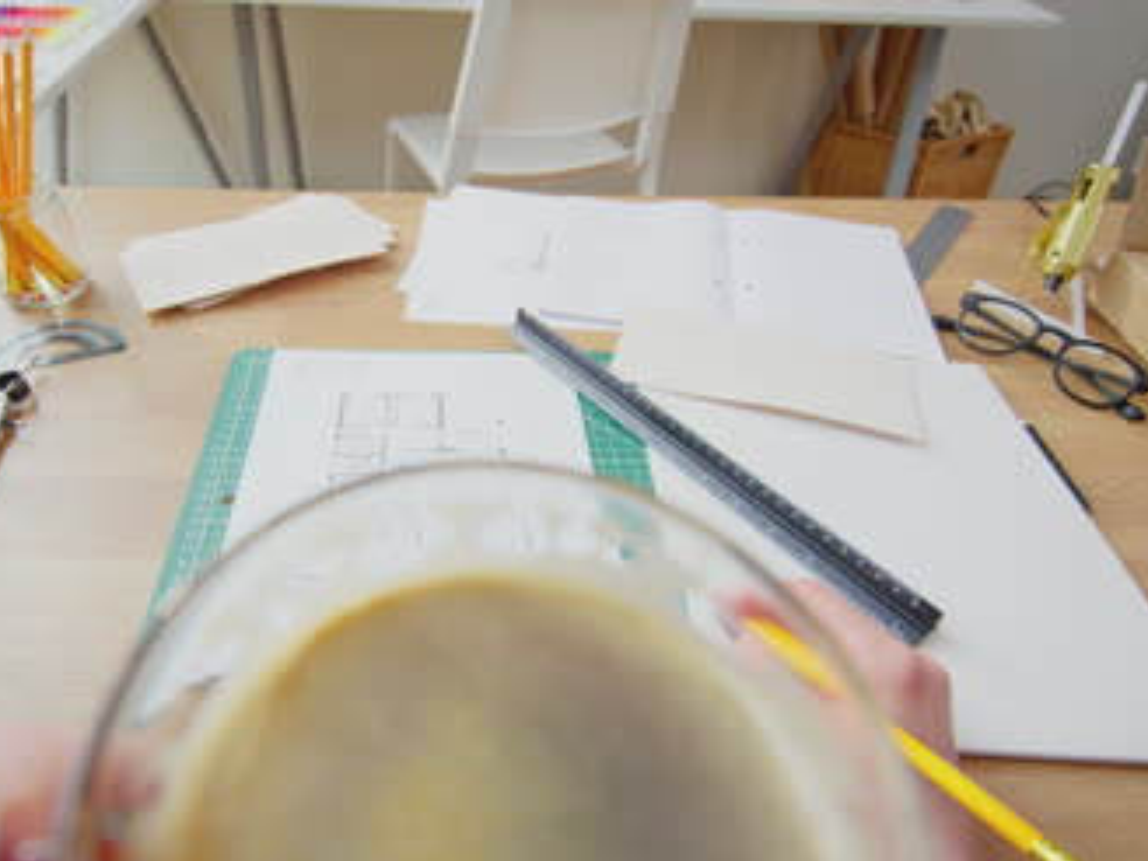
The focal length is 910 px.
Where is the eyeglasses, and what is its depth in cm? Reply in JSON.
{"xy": [1069, 355], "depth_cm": 63.8}
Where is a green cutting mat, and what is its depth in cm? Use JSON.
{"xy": [239, 439], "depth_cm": 54.0}
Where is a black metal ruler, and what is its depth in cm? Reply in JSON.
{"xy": [736, 488], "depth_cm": 51.3}
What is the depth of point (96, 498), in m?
0.503
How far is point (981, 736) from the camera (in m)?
0.407
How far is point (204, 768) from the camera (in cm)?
25.9
